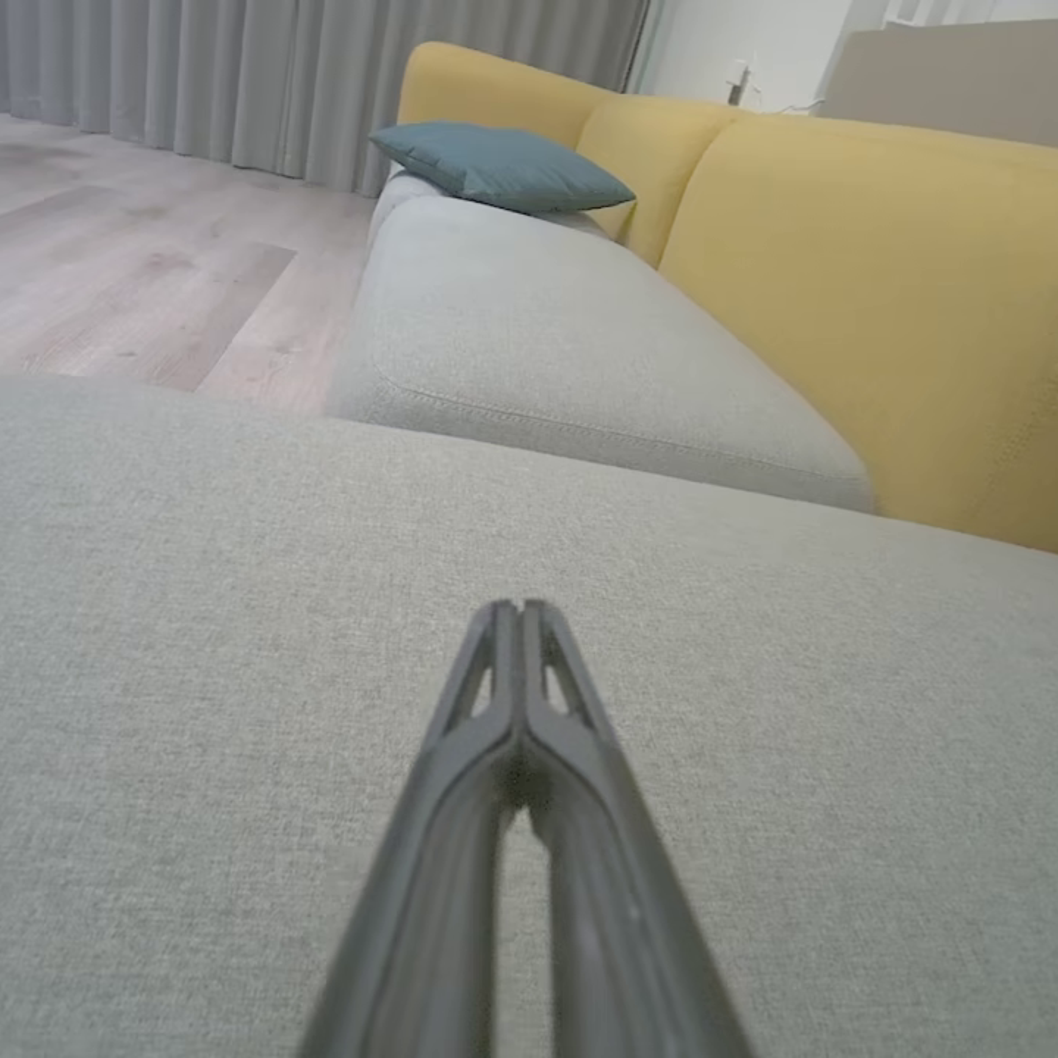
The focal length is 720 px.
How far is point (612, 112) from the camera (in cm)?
223.8
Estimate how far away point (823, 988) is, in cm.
20.7
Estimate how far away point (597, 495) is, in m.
0.438
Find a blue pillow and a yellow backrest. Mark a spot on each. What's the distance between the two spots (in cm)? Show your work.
Blue pillow: pixel (497, 166), depth ≈ 156.7 cm
Yellow backrest: pixel (1046, 318), depth ≈ 63.6 cm
Offset in the image plane ≈ 82.9 cm
Depth offset = 156.7 - 63.6 = 93.1 cm
Distance = √(offset in the image plane² + depth offset²) = √(82.9² + 93.1²) = 124.7 cm
